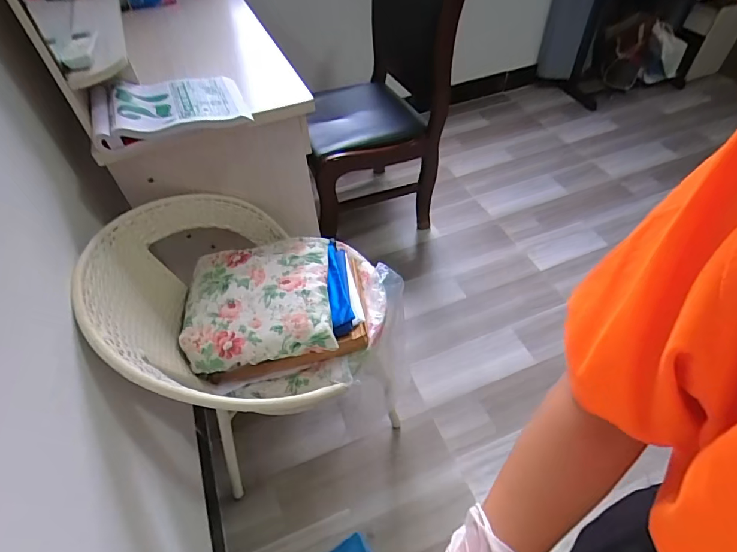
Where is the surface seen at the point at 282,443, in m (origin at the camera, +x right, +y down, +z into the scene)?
(-0.224, 0.438, 1.123)

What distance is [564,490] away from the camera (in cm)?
31.1

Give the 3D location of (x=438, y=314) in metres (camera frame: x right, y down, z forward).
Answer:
(0.227, 0.126, 1.398)

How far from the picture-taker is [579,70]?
2.052 metres

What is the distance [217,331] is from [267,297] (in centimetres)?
10.7

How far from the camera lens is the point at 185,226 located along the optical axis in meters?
0.924

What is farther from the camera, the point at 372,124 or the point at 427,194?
the point at 427,194

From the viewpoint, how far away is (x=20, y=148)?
2.305 feet

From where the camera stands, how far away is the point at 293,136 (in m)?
0.951

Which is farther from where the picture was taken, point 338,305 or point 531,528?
point 338,305

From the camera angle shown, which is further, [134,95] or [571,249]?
[571,249]

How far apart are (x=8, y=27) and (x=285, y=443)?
99.5cm

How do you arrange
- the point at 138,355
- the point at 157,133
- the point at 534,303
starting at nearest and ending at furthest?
the point at 138,355
the point at 157,133
the point at 534,303

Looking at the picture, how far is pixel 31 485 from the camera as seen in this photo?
0.717 metres

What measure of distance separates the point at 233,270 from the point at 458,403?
724 mm

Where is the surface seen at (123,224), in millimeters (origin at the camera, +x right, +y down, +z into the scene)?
(-461, -97, 810)

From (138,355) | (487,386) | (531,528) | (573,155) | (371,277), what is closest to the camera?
(531,528)

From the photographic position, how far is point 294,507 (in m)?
1.053

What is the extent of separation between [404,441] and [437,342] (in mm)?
319

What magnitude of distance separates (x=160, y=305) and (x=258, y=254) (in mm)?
212

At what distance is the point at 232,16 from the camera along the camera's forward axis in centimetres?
133.5

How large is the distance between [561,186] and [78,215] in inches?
63.39

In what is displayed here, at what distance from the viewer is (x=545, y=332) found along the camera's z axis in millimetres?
1321
